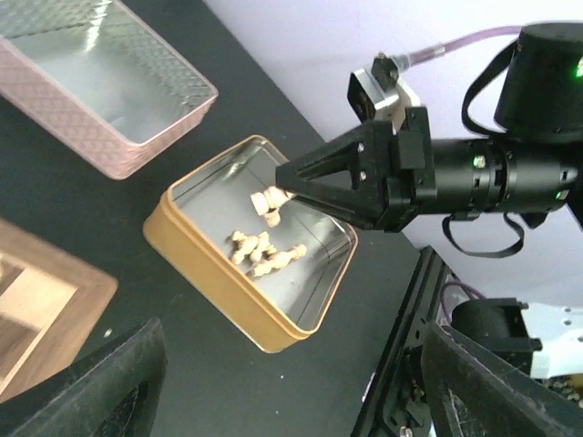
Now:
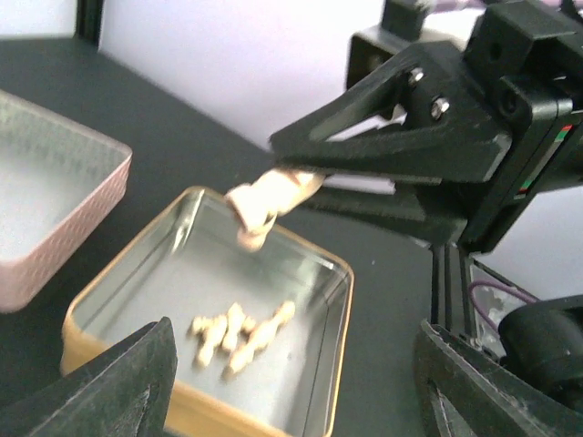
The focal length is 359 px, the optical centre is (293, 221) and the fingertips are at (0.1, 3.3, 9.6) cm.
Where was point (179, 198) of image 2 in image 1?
[246, 140]
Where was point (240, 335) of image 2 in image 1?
[263, 254]
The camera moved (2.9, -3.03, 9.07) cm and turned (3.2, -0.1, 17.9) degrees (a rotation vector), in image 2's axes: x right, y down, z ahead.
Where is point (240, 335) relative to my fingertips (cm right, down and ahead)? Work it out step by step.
Match in image 1: (263, 254)
Lens distortion: small
Corrected for the turn = (263, 254) rotated by (-3.2, 0.1, -17.9) degrees = (278, 282)
Disparity in y = 282 - 335 = -53 px
Pixels from centre = 282 - 221 = 61 px
Depth = (focal length * move down - pixels from centre * move ahead) / disparity = (359 * (-3.03) - 61 * 9.07) / (-53) = (-1087.77 - 553.27) / (-53) = -1641.04 / (-53) = 31.0 cm
Right of the camera = (x - centre x) * depth / focal length = (240 - 293) * 31.0 / 359 = -4.6 cm
Down from the camera = (y - centre y) * depth / focal length = (335 - 221) * 31.0 / 359 = 9.8 cm
Offset = (right, down, depth) - fingertips = (-4.6, 9.8, 31.0) - (0.1, 3.3, 9.6) = (-4.7, 6.5, 21.4) cm
Between the fingers? no
